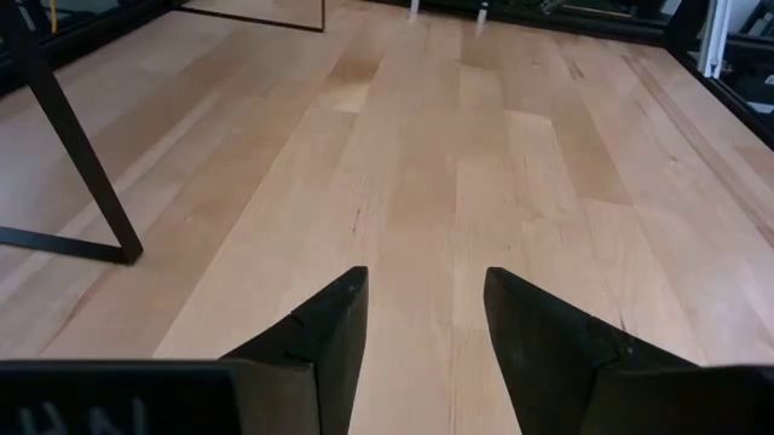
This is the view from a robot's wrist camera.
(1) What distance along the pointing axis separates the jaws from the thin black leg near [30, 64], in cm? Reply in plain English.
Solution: For the fingertips to be even with the thin black leg near [30, 64], the arm must advance 5.5 centimeters.
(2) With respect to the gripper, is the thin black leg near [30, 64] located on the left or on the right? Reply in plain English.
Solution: The thin black leg near [30, 64] is positioned to the gripper's left.
